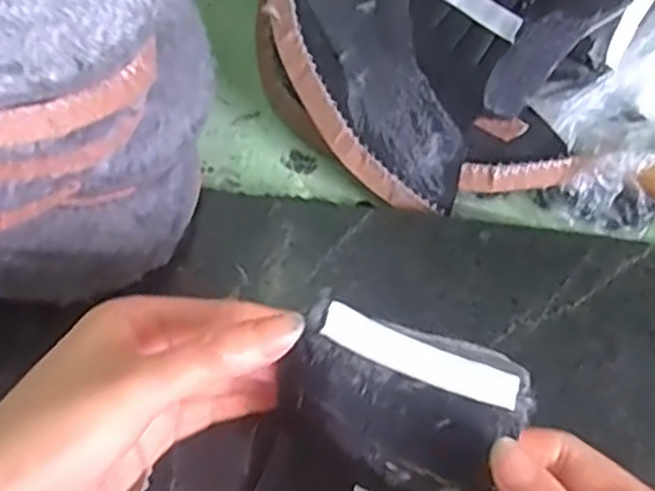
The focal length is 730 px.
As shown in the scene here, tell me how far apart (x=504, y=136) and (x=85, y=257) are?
0.242 meters

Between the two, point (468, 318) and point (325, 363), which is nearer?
point (325, 363)

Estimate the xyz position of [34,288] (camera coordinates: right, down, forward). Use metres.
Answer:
(-0.139, 0.020, 0.360)

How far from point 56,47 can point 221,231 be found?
12.7cm

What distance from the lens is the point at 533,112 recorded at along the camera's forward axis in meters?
0.435

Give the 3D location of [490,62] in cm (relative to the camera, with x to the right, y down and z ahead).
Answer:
(9.0, -10.1, 39.3)

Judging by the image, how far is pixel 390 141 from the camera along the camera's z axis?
0.415 metres

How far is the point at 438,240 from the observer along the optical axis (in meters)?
0.402

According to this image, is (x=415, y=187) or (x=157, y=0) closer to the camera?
(x=157, y=0)

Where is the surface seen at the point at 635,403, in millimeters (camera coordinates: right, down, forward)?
(153, 78, 352)

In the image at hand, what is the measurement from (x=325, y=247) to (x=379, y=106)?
8.6 centimetres

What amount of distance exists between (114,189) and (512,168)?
21.9cm

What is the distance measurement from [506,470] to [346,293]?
16.6cm

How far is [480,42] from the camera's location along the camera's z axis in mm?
393

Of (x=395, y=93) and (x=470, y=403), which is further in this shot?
(x=395, y=93)

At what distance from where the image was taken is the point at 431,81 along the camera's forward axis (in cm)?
40.4

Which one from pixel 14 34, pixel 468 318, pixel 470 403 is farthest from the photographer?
pixel 468 318

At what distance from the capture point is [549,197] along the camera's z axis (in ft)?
1.396

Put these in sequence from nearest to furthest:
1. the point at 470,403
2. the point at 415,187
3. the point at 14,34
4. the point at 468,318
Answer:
1. the point at 470,403
2. the point at 14,34
3. the point at 468,318
4. the point at 415,187

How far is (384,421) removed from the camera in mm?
275

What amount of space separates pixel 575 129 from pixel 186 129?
8.78 inches

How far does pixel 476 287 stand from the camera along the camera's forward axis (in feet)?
1.270

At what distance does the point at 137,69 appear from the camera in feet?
1.231
